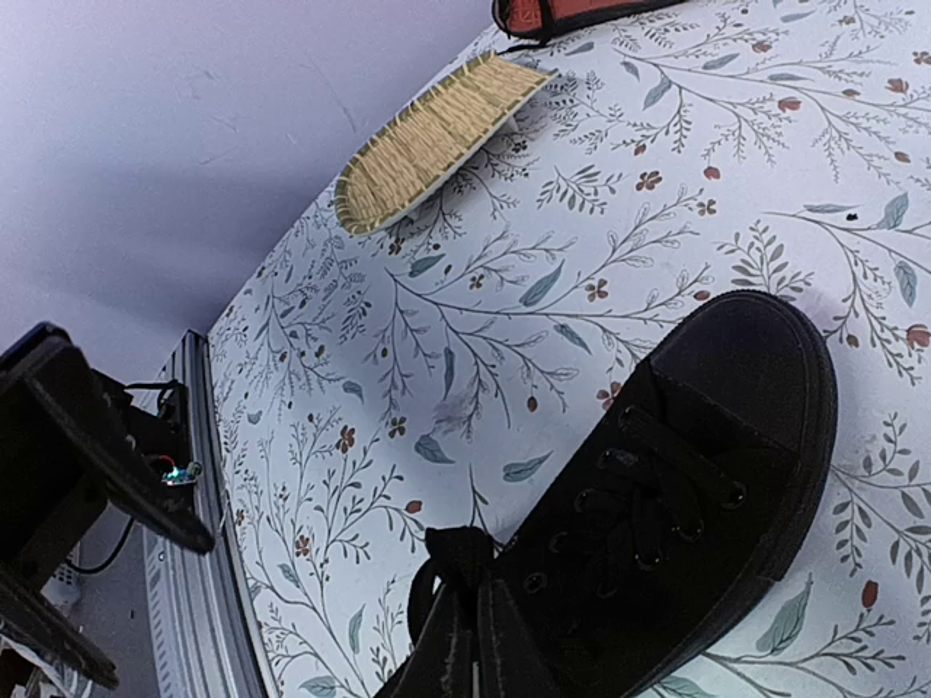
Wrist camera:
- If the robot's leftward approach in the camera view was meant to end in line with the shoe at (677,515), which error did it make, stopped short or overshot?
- Overshot
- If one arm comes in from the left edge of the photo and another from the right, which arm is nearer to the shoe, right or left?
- Right
